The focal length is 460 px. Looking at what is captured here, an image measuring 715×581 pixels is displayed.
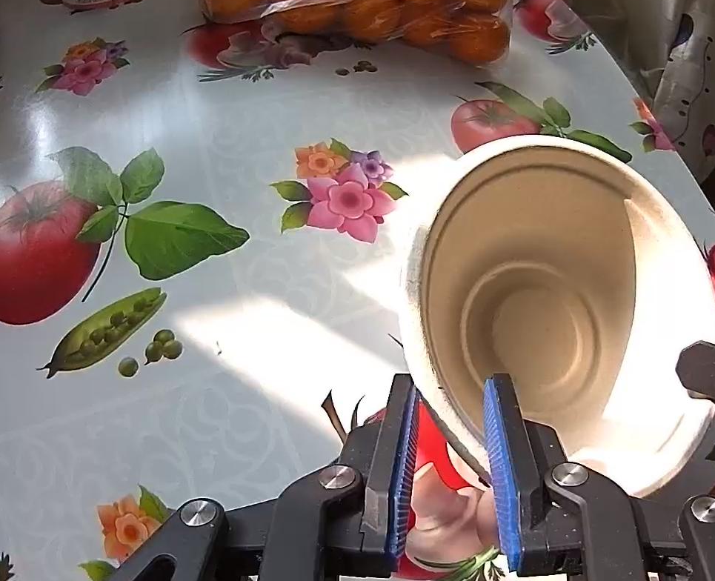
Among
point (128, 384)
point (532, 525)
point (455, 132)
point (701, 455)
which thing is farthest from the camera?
point (455, 132)

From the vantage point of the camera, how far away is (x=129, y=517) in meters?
0.127

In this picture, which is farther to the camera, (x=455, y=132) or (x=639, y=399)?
(x=455, y=132)

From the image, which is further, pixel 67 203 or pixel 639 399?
pixel 67 203

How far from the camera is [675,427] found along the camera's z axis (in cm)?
13.0

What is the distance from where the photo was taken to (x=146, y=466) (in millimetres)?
137

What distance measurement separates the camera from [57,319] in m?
0.151

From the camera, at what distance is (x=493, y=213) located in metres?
0.161

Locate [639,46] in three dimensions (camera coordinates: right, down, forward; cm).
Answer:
(33.1, -30.2, 41.8)

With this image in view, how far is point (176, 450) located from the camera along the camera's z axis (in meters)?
0.141

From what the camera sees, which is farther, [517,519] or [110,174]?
[110,174]

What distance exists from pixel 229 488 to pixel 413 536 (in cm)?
6.4

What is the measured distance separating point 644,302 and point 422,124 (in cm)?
14.4

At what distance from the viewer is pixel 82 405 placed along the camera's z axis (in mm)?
140

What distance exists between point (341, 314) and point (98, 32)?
24.3cm

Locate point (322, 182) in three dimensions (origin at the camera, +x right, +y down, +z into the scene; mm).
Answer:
(-16, -48, 200)

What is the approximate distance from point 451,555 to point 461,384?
6.3cm

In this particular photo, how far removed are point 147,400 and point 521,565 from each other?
5.16 inches

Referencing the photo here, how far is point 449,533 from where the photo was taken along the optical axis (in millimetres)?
143

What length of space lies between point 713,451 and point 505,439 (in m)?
0.176

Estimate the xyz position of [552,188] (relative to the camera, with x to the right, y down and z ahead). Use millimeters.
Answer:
(76, -40, 164)

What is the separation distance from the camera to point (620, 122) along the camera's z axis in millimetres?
265

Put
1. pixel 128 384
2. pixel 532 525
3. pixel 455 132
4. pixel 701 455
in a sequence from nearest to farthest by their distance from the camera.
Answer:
pixel 532 525
pixel 128 384
pixel 701 455
pixel 455 132
